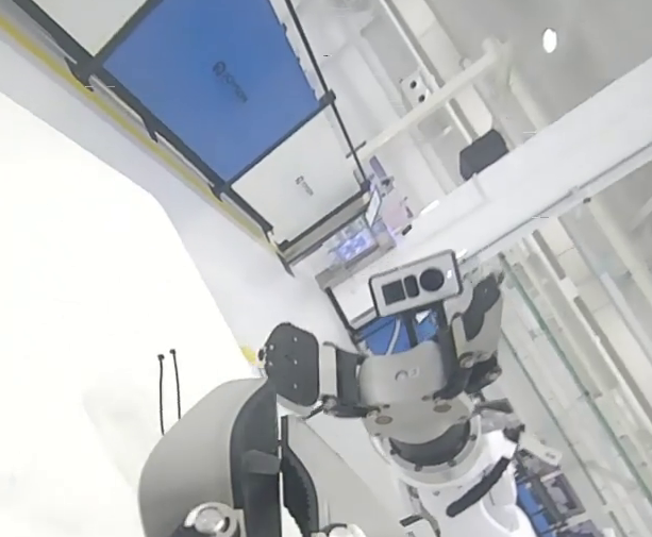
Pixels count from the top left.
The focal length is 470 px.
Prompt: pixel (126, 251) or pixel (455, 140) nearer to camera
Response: Going with pixel (126, 251).

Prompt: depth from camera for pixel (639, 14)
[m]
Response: Pixel (639, 14) sits about 3.55 metres away.

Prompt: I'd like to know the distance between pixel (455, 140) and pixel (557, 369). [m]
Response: ~2.26 metres

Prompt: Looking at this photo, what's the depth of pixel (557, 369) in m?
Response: 4.63 metres from the camera.

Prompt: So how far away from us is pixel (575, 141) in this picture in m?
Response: Depth: 2.97 metres.

